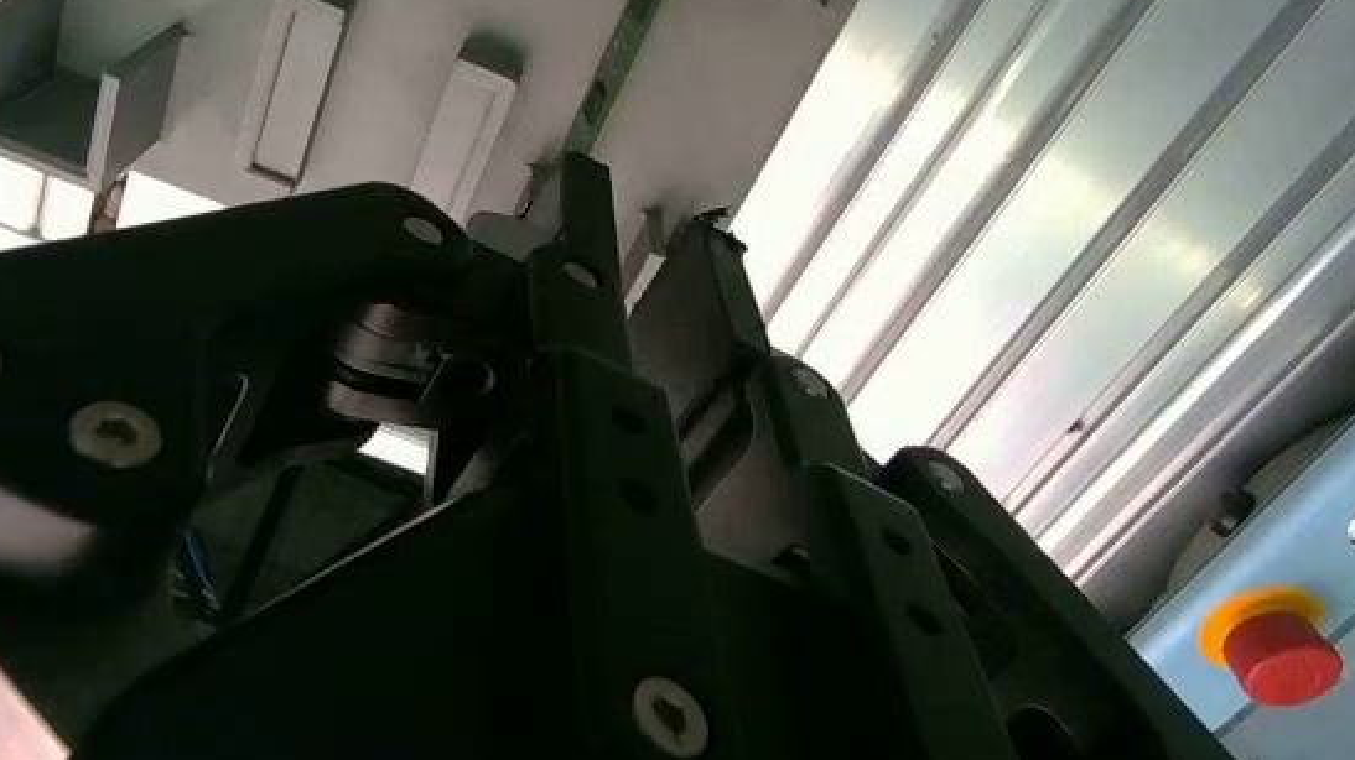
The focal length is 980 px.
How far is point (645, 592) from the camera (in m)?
0.071
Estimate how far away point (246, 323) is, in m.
0.088
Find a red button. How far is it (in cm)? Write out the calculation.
Location: (1284, 664)
Endpoints: (1242, 685), (1318, 634)
Size in pixels = √((1318 − 1242)² + (685 − 634)²) = 92 px
Physical size ≈ 2.7 cm
Depth = focal length × physical size / size in pixels = 980 × 2.7 / 92 = 28.8 cm
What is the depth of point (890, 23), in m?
0.261
